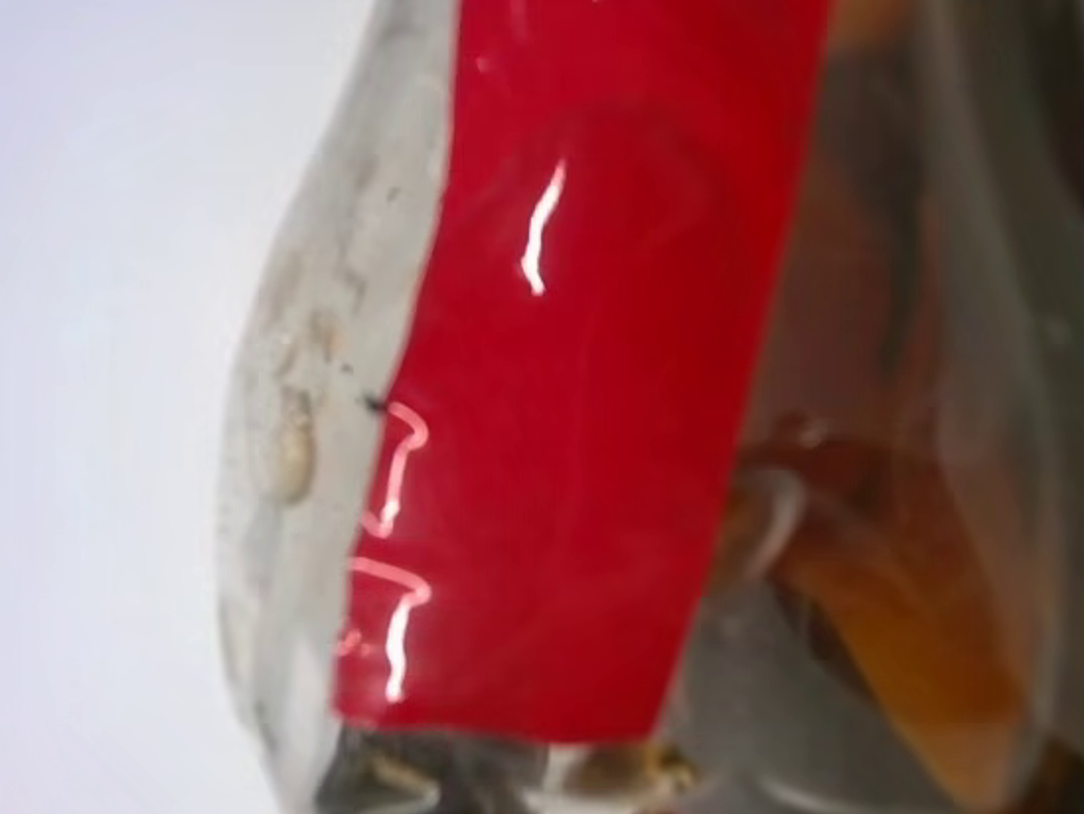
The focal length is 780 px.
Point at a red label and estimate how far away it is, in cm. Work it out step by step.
Location: (567, 398)
Opposite edges: (415, 311), (749, 374)
Apparent size = √((749 - 415)² + (374 - 311)²) = 340 px
Real size ≈ 5.9 cm
Depth = focal length × real size / apparent size = 780 × 5.9 / 340 = 13.5 cm
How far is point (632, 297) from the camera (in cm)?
13.0
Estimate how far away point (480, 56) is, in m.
0.14
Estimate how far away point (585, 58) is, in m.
0.14
